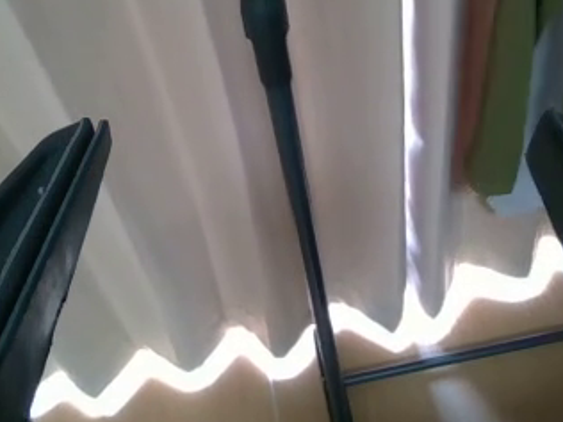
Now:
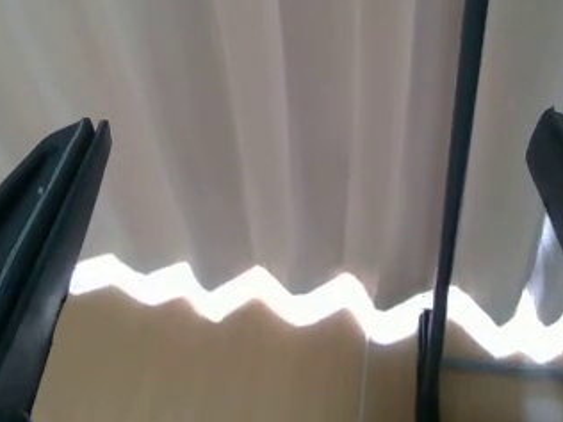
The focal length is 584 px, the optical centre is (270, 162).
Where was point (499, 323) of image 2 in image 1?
[391, 329]
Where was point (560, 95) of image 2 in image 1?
[389, 117]
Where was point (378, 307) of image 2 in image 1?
[275, 353]
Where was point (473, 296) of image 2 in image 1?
[361, 310]
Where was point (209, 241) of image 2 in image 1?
[77, 341]
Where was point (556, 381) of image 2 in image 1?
[454, 364]
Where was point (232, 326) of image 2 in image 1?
[132, 412]
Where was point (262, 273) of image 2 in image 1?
[148, 355]
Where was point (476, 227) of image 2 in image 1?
[344, 248]
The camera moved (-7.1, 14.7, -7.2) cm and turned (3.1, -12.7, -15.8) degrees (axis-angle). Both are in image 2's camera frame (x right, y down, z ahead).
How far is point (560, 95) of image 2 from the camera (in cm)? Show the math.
In image 1: (389, 117)
Lens distortion: small
With the camera's turn undone = (389, 117) rotated by (-3.1, 12.7, 15.8) degrees = (535, 202)
Disparity in y = 202 - 95 = 107 px
Pixels from centre = 202 - 162 = 40 px
Depth = (focal length · move down - pixels from centre · move ahead) / disparity = (584 · 14.7 - 40 · (-7.2)) / 107 = (8584.8 - (-288)) / 107 = 8872.8 / 107 = 82.9 cm
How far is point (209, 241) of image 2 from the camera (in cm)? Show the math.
In image 1: (77, 341)
Lens distortion: small
With the camera's turn undone = (77, 341) rotated by (-3.1, 12.7, 15.8) degrees = (166, 325)
Disparity in y = 325 - 241 = 84 px
Pixels from centre = 325 - 162 = 163 px
Depth = (focal length · move down - pixels from centre · move ahead) / disparity = (584 · 14.7 - 163 · (-7.2)) / 84 = (8584.8 - (-1173.6)) / 84 = 9758.4 / 84 = 116.2 cm
